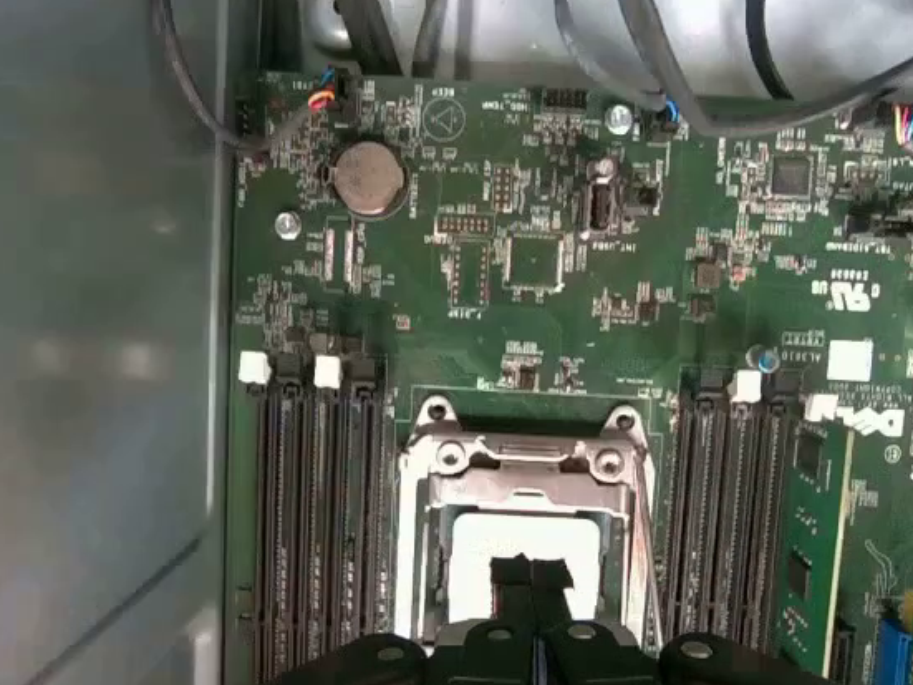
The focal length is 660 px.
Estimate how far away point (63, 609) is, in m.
0.129
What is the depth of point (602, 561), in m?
0.200
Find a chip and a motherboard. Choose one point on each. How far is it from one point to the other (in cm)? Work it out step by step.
Chip: at (789, 181), depth ≈ 19.5 cm
Motherboard: at (547, 322), depth ≈ 19.9 cm
Gap in the image plane ≈ 8.4 cm
Depth gap = 19.9 − 19.5 = 0.4 cm
Straight-line distance = √(gap in the image plane² + depth gap²) = √(8.4² + 0.4²) = 8.4 cm
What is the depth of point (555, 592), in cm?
13.6
